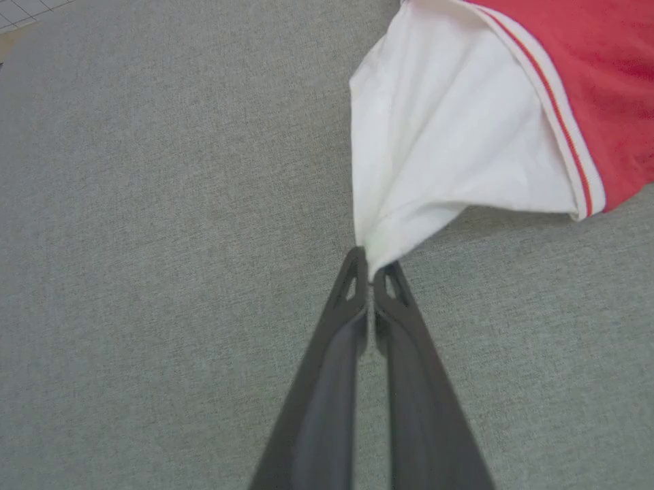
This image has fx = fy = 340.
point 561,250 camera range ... 15.6 centimetres.
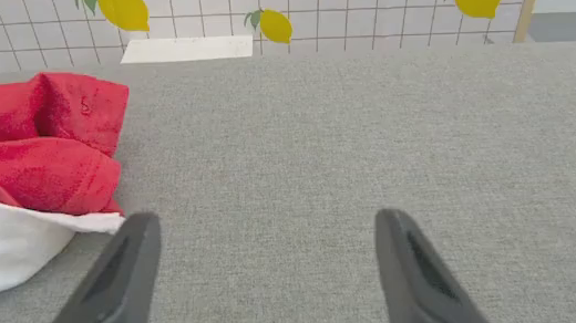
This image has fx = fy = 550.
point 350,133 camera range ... 34.1 centimetres.
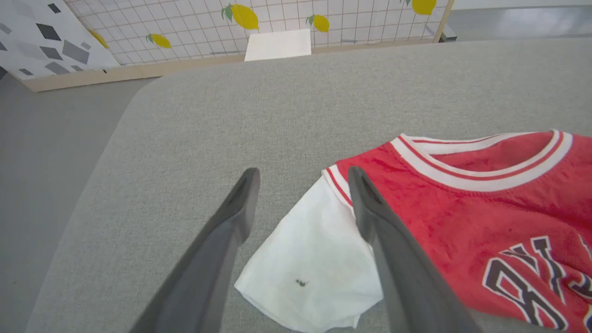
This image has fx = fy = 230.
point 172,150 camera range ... 28.3 centimetres.
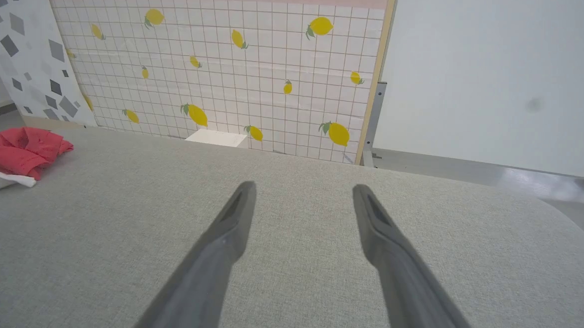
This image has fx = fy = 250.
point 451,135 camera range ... 103.8 centimetres.
